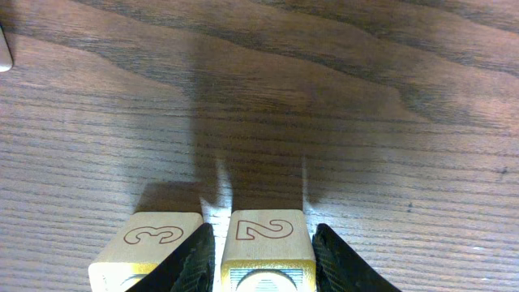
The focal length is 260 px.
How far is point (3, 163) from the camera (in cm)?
10.3
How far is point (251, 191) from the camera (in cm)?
10.6
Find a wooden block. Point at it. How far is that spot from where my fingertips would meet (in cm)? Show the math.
Where the fingertips would meet: pixel (258, 239), depth ~ 9.5 cm
Wooden block: pixel (269, 258), depth ~ 7.4 cm
Forward = object depth - fingertip depth = 7.4 - 9.5 = -2.1 cm
Right of the fingertips ~ 0.3 cm
Down from the fingertips ~ -0.2 cm
Distance = sqrt(forward**2 + right**2 + down**2) = sqrt((-2.1)**2 + 0.3**2 + (-0.2)**2) = 2.1 cm
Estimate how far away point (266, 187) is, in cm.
10.6
